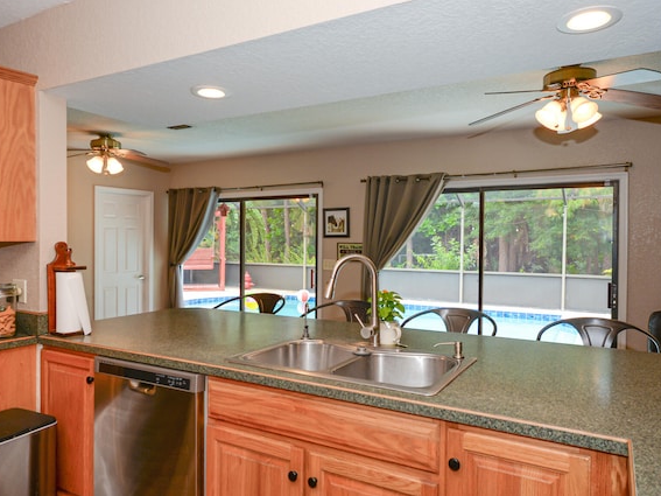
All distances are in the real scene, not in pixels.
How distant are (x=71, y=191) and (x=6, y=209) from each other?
345 centimetres

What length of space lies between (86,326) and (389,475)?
163cm

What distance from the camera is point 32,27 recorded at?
2.38 metres

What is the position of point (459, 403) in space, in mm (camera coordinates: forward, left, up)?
(1438, -385, -461)

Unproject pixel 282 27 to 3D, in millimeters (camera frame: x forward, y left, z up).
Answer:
(1616, 159, 732)

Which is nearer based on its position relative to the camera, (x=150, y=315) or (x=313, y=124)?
(x=150, y=315)

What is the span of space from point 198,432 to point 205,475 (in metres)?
0.18

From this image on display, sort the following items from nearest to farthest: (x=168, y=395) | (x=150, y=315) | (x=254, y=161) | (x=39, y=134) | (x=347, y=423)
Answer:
(x=347, y=423) < (x=168, y=395) < (x=39, y=134) < (x=150, y=315) < (x=254, y=161)

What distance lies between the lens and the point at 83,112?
3825 millimetres

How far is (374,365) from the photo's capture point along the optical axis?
2064 millimetres

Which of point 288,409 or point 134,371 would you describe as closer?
point 288,409

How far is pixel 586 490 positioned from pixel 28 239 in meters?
2.46

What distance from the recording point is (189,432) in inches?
74.7

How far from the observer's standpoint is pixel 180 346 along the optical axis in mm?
2158

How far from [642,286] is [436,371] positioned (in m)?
2.83

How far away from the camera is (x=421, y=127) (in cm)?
424

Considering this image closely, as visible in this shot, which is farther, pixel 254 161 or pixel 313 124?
pixel 254 161

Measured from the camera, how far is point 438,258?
4.85 metres

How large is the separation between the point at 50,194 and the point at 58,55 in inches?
25.7

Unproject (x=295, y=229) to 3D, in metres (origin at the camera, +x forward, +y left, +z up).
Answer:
(5.72, 0.41, 0.22)

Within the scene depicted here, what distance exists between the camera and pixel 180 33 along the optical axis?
1850 millimetres

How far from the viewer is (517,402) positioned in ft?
4.74

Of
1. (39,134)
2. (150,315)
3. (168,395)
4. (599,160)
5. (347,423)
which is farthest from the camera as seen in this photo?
(599,160)
